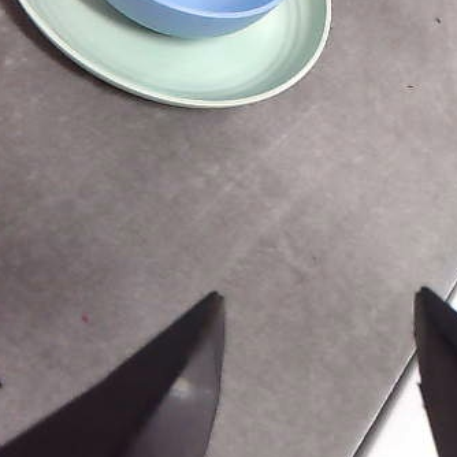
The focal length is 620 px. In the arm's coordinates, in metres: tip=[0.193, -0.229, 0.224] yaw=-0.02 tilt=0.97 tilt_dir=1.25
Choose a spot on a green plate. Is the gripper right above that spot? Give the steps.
Green plate: at (246, 66)
Going straight down, the gripper lands at: (149, 443)
Gap right in the picture ≈ 0.028 m
Gap up in the picture ≈ 0.218 m
Picture right, in the arm's axes = (cos(yaw), sin(yaw)) = (cos(-0.02), sin(-0.02)) = (1.000, -0.020)
Picture up, in the arm's axes = (-sin(yaw), cos(yaw)) = (0.020, 1.000)
Move = gap right × picture right + gap up × picture up = 0.028 × (1.000, -0.020) + 0.218 × (0.020, 1.000) = (0.032, 0.217) m
New position = tip + move = (0.193, -0.229) + (0.032, 0.217) = (0.225, -0.012) m
Distance to move = √(0.032² + 0.217²) = 0.219 m
Lined up (within 0.02 m)? 0.219 ≥ 0.02, so no
